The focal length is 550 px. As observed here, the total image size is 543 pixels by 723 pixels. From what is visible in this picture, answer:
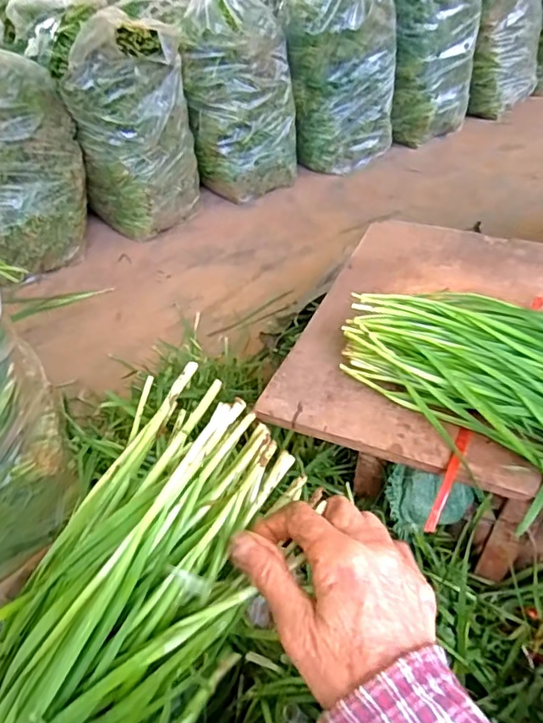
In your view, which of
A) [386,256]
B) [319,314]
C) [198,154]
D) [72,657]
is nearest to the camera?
[72,657]

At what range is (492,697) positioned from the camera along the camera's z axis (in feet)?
1.87

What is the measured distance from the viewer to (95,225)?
151.3 centimetres

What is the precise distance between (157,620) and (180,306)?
3.315ft

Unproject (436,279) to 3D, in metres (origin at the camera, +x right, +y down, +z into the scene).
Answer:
(0.209, -0.104, 0.700)

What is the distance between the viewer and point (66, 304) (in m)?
1.30

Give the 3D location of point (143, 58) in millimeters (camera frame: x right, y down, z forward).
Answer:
(-291, -688, 1240)

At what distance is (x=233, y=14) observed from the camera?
4.415 ft

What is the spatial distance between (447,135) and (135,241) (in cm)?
112.2

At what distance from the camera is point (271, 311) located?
49.24 inches

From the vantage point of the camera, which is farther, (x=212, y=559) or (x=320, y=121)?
(x=320, y=121)

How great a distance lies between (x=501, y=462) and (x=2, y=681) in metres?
0.41

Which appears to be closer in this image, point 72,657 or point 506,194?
point 72,657

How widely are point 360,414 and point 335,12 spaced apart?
131.0 centimetres

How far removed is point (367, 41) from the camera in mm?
1506

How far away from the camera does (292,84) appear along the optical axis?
1514mm

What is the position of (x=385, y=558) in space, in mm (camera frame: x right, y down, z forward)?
(59, 102, 286)

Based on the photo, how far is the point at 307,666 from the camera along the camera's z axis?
0.835ft

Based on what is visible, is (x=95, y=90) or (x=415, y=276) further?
(x=95, y=90)

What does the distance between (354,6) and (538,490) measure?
141.8 centimetres

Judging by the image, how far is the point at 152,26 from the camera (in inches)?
47.60

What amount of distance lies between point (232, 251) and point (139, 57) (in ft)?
1.60

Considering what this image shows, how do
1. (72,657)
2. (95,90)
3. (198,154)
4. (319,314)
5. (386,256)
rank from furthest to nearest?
(198,154) > (95,90) > (386,256) > (319,314) > (72,657)
